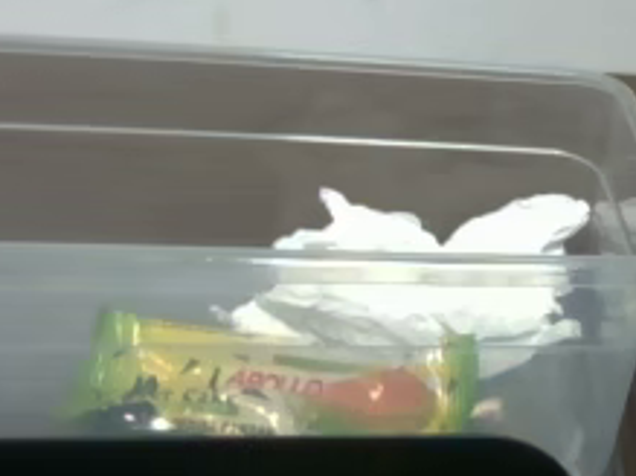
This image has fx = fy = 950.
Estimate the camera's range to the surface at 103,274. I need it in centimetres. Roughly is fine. 26 cm.
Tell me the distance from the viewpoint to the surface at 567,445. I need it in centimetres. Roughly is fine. 28 cm.
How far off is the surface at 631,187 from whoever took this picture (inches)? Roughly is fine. 12 in.
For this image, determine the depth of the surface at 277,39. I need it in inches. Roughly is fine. 24 in.
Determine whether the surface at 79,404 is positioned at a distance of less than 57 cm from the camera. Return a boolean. True
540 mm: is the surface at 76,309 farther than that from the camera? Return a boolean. False
